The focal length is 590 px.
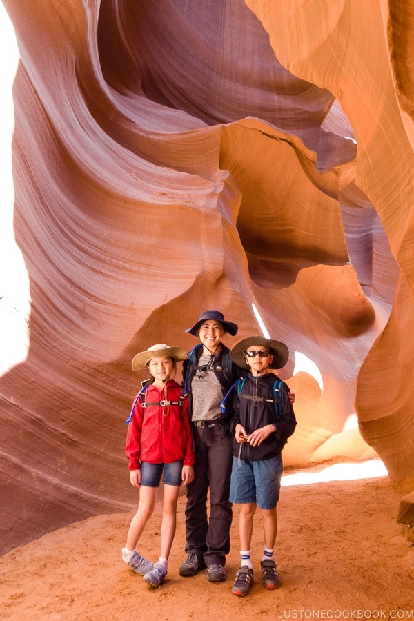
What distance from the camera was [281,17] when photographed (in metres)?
4.75

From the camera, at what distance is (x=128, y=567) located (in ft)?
12.1

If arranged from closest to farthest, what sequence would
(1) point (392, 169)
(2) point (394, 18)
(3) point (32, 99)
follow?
(2) point (394, 18) < (1) point (392, 169) < (3) point (32, 99)

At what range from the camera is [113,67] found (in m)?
8.76

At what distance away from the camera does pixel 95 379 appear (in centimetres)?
532

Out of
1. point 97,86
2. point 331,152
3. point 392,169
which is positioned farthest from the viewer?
point 331,152

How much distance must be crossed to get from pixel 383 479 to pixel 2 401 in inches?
157

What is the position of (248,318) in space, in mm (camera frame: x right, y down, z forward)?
(457, 88, 6523)

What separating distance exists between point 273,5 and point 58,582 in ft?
14.9

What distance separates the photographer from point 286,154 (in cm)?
868

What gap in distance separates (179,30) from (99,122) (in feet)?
13.2

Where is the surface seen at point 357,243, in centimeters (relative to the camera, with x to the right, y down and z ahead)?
(306, -135, 1190)

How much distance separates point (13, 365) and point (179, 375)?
1.78 meters

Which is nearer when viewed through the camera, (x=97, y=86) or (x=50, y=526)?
(x=50, y=526)

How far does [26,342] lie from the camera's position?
4.83 metres

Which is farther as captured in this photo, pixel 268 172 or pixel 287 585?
pixel 268 172

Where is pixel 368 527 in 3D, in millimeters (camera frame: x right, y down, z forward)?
(1263, 1694, 4578)

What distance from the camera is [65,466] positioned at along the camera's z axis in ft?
15.9

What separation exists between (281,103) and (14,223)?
7.34 metres

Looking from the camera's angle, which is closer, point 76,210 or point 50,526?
point 50,526

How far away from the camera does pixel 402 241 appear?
13.4 ft

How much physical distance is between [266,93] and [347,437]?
254 inches

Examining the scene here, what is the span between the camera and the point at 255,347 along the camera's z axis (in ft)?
11.4
